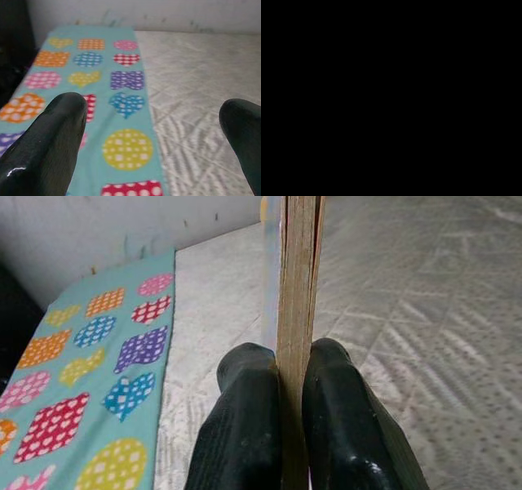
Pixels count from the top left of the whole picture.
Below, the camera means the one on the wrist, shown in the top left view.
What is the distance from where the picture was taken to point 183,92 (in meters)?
0.841

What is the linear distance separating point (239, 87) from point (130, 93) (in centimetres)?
45.9

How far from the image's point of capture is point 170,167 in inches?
22.08

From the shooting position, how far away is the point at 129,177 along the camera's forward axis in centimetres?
52.8

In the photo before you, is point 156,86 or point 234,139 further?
point 156,86

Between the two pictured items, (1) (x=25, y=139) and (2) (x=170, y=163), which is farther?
(2) (x=170, y=163)

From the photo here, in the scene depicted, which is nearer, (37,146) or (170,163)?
(37,146)

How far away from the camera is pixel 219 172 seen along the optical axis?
0.553 meters

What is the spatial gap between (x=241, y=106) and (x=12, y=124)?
68.5 centimetres

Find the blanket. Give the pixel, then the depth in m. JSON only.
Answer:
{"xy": [123, 96], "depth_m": 0.788}

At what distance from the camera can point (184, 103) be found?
781 mm

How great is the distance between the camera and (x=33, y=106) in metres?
0.716

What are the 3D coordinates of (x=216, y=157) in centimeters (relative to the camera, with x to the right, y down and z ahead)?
(24.0, 16.4, 59.2)

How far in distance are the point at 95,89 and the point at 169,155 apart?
378 mm

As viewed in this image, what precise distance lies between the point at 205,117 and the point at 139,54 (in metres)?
0.506

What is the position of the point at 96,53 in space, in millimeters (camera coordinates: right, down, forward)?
(-166, -220, 1059)

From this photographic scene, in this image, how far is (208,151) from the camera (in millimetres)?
608

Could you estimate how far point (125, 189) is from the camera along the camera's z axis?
50.4 cm
